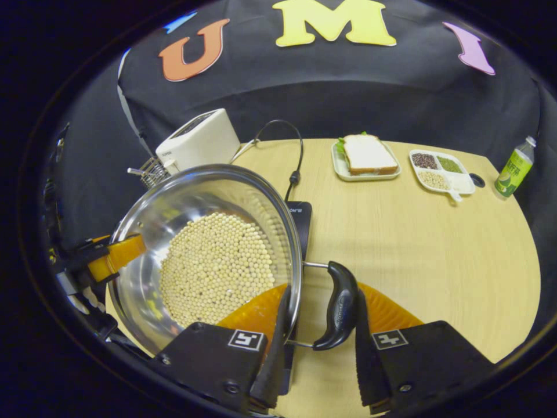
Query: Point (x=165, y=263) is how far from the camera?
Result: Around 23.0 cm
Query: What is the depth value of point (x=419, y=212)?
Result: Around 27.4 cm
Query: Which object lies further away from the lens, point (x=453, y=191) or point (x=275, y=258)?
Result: Point (x=453, y=191)
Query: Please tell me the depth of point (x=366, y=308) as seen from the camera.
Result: Around 8.6 cm
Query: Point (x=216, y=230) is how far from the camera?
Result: Around 24.1 cm
